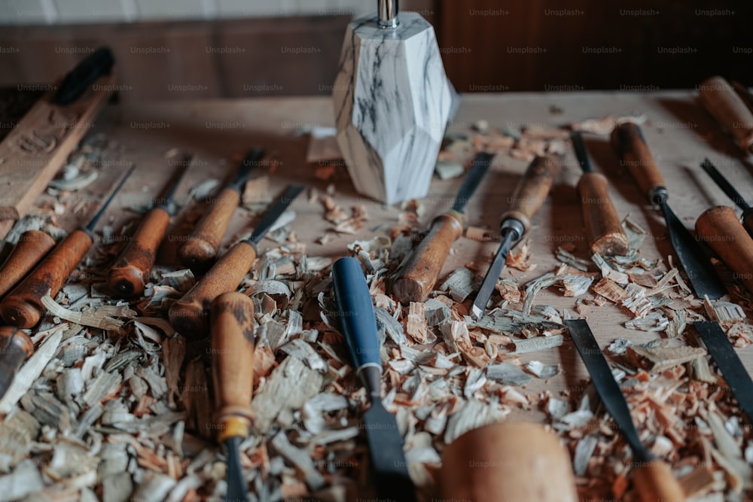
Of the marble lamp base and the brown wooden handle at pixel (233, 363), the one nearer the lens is the brown wooden handle.
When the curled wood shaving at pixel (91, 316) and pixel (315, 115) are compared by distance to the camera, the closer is the curled wood shaving at pixel (91, 316).
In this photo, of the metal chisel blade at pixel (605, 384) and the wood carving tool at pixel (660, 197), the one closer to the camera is the metal chisel blade.
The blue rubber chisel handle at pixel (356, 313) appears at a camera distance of 685 mm.
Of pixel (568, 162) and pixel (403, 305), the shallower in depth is pixel (403, 305).
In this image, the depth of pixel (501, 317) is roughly 725 mm.
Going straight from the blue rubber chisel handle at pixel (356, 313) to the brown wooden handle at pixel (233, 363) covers 109 mm.
